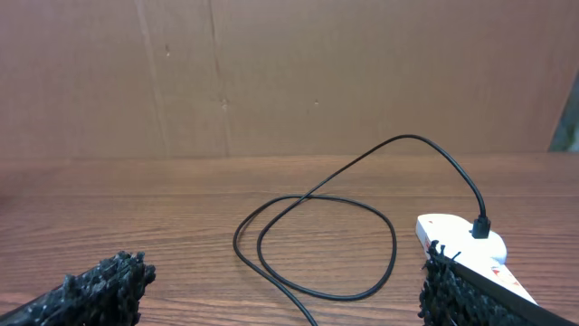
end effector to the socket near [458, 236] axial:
6.6 inches.
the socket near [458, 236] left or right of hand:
Right.
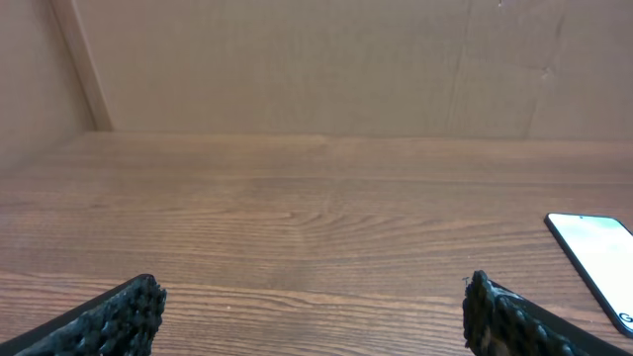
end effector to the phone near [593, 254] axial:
7.3 inches.
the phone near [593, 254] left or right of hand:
Right.
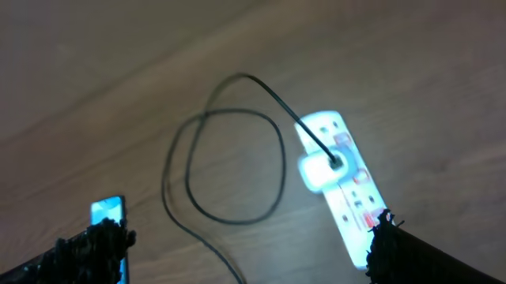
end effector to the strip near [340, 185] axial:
8.3 inches.
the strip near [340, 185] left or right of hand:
Right.
